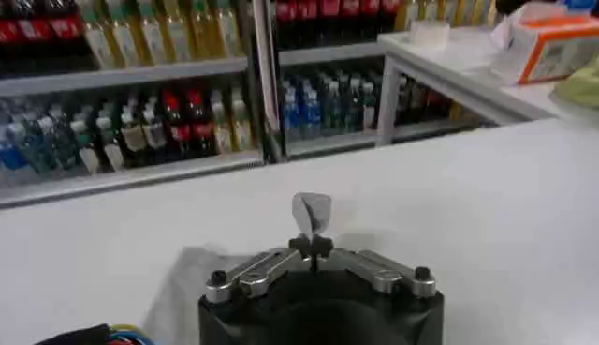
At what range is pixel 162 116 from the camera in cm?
103.4

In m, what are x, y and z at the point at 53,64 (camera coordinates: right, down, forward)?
(-0.718, -0.327, 0.881)

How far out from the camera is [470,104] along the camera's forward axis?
62.1 centimetres

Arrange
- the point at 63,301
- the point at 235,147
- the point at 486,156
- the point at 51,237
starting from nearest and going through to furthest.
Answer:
1. the point at 63,301
2. the point at 51,237
3. the point at 486,156
4. the point at 235,147

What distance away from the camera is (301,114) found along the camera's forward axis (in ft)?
3.695

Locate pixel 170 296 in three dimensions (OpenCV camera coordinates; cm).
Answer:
(-9.2, 8.2, 21.3)

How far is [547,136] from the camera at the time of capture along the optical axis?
385mm

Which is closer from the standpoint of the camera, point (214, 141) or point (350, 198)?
point (350, 198)

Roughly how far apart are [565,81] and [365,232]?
0.466 metres

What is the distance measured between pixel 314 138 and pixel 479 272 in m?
0.980

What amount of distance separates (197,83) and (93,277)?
102.6 cm

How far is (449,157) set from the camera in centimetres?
34.9

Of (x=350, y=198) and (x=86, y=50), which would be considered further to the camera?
(x=86, y=50)

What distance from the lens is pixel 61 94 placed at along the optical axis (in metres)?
1.075

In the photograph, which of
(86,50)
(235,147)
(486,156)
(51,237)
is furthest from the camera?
(235,147)

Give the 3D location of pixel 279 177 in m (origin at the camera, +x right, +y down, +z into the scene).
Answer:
(-0.025, -0.001, 0.324)

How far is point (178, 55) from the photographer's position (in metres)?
0.932

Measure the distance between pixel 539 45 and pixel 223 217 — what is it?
56.8cm

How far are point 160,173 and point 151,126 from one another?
16.0cm

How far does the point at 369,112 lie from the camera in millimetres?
1189

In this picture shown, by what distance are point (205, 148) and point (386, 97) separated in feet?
2.105

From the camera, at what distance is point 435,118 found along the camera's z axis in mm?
1271

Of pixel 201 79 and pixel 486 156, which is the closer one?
pixel 486 156
